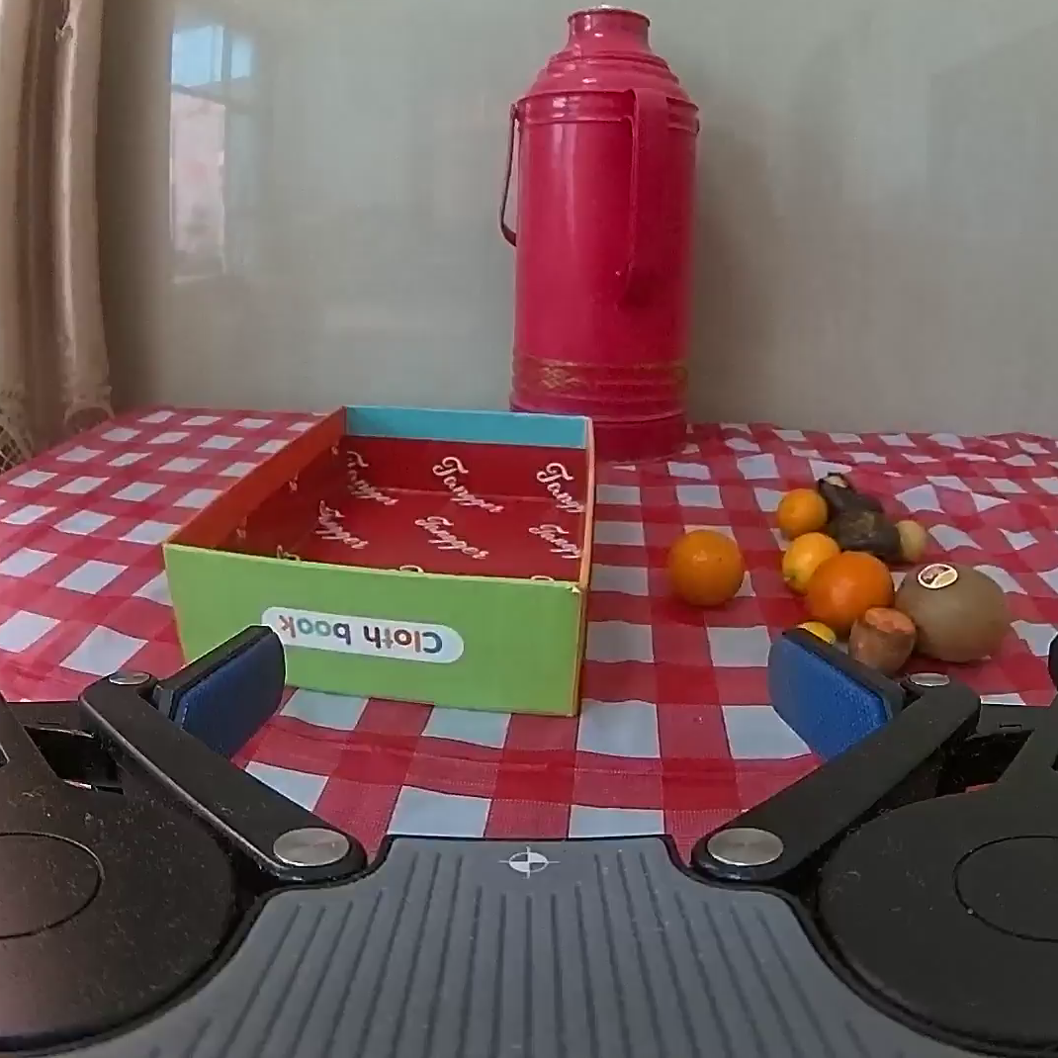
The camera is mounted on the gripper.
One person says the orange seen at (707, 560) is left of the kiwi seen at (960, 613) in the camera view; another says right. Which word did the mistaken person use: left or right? right
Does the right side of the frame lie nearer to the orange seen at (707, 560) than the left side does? yes
